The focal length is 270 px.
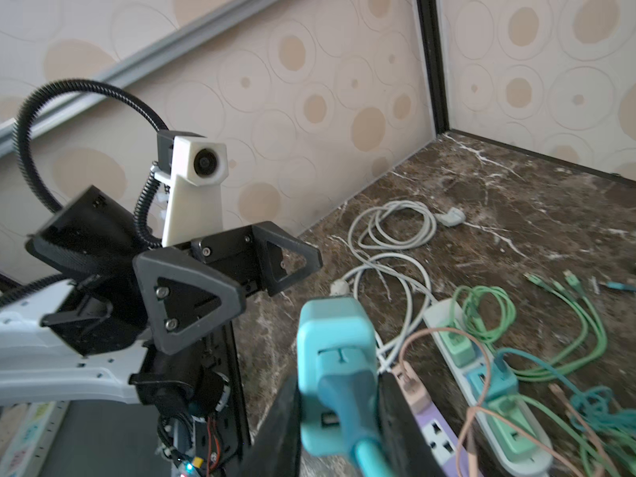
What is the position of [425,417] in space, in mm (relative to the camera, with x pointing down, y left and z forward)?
(194, -125, 302)

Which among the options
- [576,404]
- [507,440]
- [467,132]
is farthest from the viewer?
[467,132]

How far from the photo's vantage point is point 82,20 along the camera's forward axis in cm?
44.0

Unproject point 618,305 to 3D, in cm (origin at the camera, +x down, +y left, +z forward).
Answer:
(7.9, -37.7, 30.4)

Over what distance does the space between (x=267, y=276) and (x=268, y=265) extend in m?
0.012

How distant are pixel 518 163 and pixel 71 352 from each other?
74.7cm

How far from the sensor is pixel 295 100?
602 mm

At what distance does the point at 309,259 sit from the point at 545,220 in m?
0.439

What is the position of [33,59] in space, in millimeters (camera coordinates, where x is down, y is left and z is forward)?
(-254, 429, 444)

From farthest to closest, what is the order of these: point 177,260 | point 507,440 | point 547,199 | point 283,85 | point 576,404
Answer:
point 283,85
point 547,199
point 576,404
point 507,440
point 177,260

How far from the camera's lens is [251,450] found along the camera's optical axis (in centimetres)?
6.4

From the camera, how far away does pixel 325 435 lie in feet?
0.273

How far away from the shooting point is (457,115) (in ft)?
2.288

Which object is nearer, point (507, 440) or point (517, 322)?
point (507, 440)

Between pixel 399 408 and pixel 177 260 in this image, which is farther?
pixel 177 260

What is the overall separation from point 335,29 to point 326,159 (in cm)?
26.1

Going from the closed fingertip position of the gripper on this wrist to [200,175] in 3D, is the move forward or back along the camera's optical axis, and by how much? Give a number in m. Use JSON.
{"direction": "forward", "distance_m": 0.121}

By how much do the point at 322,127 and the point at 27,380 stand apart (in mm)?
616

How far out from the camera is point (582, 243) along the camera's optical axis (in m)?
0.368

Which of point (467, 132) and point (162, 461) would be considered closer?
point (162, 461)

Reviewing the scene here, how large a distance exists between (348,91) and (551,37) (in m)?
0.388

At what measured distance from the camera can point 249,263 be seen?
0.263 meters

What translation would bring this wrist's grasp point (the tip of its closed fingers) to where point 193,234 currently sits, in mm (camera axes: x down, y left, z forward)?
(-53, 109, 137)

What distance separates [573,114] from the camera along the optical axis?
17.72 inches

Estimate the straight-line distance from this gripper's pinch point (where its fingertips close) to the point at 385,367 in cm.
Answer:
31.2

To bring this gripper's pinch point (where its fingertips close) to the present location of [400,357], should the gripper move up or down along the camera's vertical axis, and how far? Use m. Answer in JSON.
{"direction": "down", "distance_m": 0.083}

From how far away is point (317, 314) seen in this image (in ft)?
0.300
